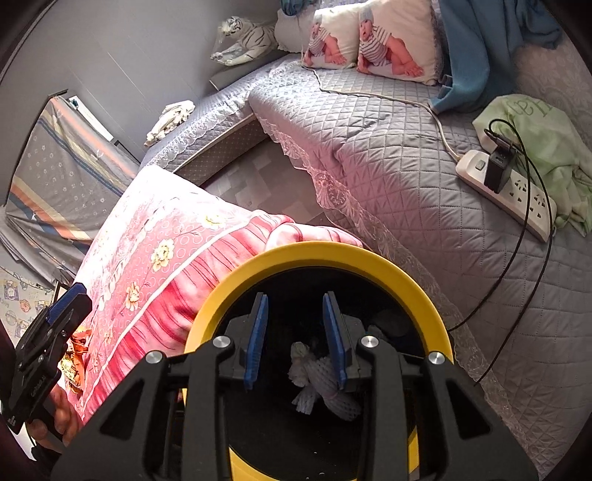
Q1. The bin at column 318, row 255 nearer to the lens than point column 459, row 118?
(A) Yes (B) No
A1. (A) Yes

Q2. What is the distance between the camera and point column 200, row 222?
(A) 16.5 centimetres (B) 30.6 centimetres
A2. (B) 30.6 centimetres

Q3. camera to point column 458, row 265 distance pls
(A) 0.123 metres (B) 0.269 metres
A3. (B) 0.269 metres

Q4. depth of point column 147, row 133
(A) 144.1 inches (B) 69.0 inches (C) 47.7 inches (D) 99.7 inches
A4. (B) 69.0 inches

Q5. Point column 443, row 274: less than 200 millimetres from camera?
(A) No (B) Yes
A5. (A) No

